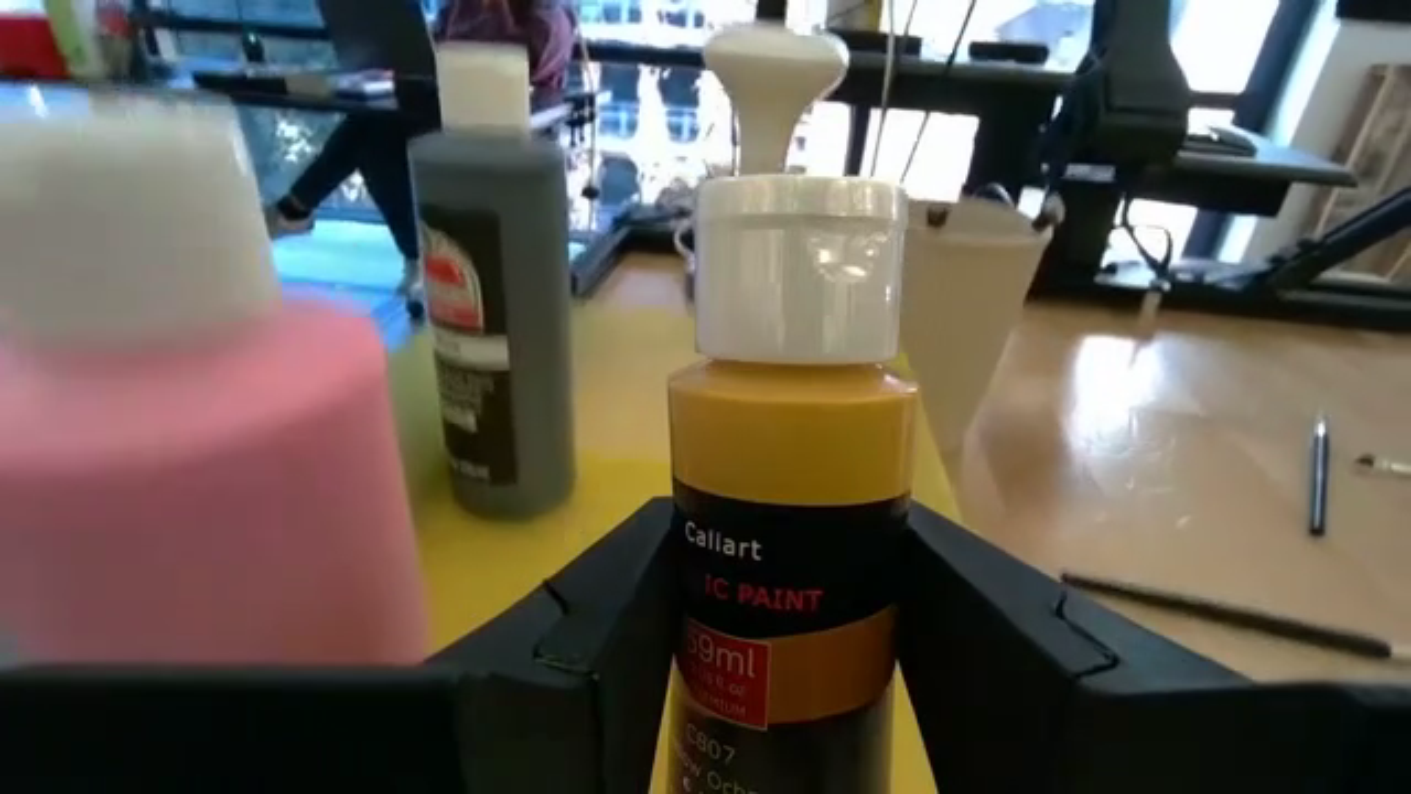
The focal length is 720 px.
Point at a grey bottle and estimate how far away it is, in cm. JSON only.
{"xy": [492, 195], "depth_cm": 22.6}
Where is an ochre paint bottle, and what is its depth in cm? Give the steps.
Pixel: (790, 409)
Edges: (675, 484), (909, 484)
Apparent size = 909 - 675 = 234 px
True size ≈ 2.9 cm
Depth = focal length × true size / apparent size = 720 × 2.9 / 234 = 8.9 cm
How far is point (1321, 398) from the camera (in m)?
0.430
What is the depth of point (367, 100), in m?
1.738
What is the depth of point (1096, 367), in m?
0.449
